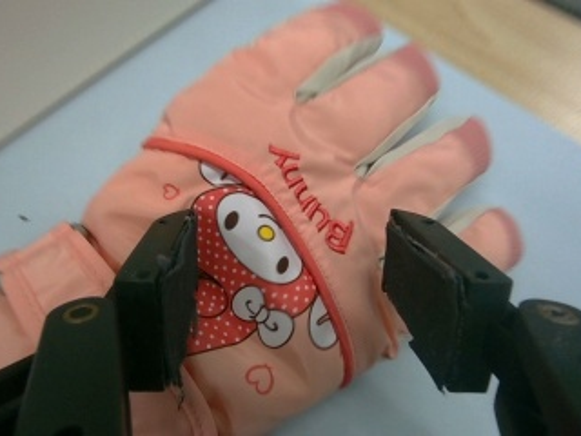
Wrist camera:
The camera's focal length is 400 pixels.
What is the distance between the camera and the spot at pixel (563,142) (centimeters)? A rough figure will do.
~18 cm

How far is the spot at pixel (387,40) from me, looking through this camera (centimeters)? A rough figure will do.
~20 cm

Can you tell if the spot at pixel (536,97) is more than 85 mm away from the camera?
yep

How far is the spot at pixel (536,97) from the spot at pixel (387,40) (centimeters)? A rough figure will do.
~7 cm

